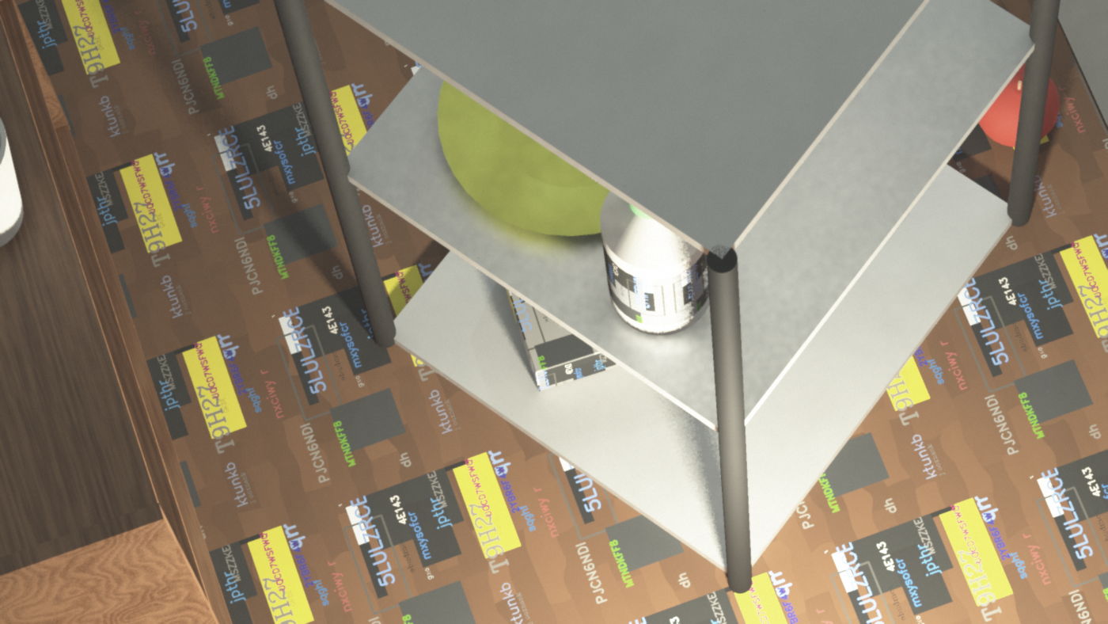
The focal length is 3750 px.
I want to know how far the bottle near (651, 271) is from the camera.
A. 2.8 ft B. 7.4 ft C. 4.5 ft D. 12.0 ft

B. 7.4 ft

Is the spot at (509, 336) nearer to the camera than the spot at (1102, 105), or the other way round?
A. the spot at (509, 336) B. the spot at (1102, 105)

A. the spot at (509, 336)

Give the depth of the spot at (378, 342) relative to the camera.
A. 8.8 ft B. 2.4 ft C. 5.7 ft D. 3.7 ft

A. 8.8 ft

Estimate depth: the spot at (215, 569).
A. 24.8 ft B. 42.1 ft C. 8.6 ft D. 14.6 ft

C. 8.6 ft

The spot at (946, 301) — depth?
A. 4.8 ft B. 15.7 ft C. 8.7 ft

C. 8.7 ft

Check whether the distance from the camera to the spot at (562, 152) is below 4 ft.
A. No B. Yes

A. No

